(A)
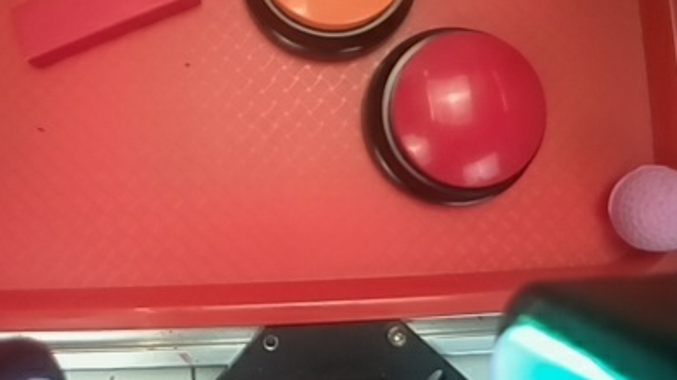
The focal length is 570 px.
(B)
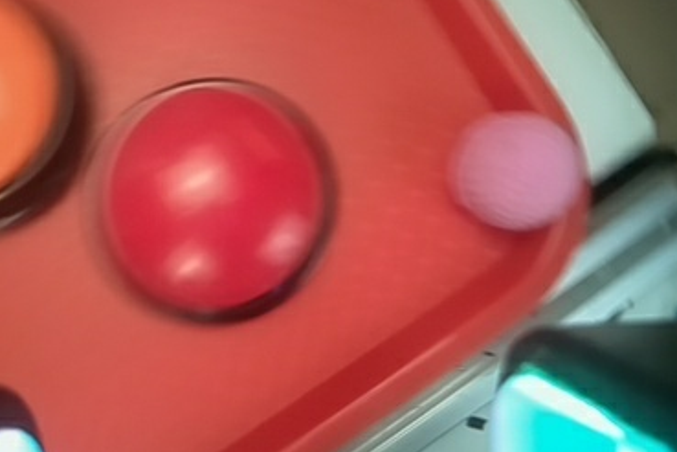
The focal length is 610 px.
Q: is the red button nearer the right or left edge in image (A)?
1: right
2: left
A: 1: right
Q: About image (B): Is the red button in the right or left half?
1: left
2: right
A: 1: left
